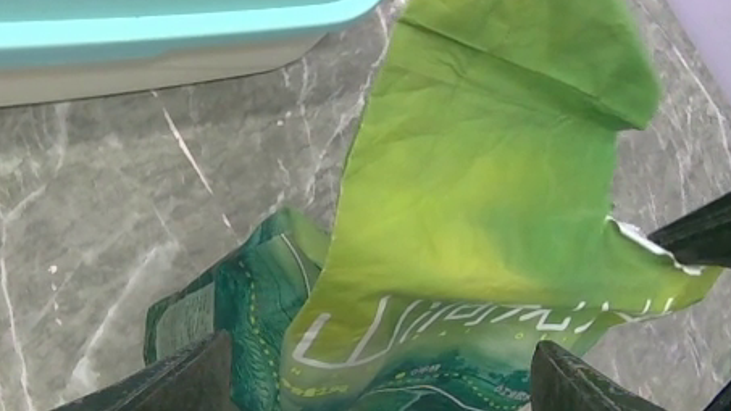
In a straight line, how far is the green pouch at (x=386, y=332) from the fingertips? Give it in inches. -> That's about 2.3 in.
